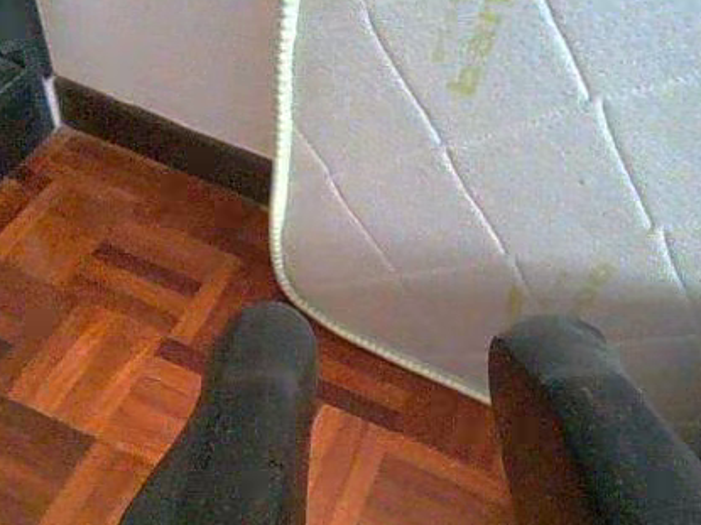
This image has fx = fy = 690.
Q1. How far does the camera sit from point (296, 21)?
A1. approximately 17.1 inches

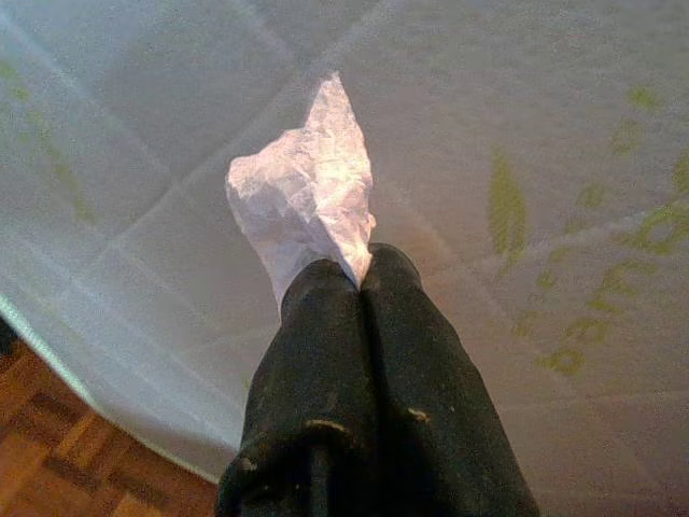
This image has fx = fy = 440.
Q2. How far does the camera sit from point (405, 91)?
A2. approximately 5.3 inches

